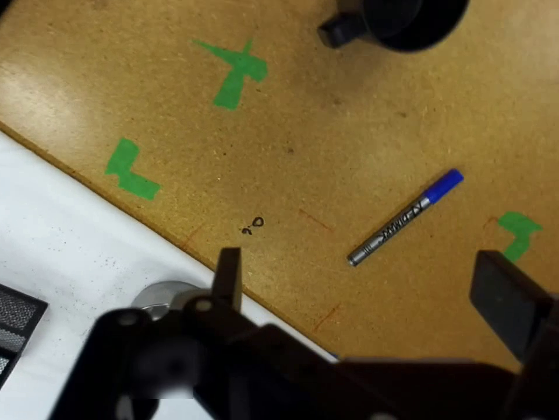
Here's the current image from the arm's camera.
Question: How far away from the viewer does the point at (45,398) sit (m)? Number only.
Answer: 0.578

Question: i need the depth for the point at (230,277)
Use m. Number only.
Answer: 0.132

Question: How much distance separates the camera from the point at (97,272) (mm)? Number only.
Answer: 502

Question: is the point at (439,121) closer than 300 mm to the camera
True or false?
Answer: false

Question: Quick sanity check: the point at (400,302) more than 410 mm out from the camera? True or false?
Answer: true

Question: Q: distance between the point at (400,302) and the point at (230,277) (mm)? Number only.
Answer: 468

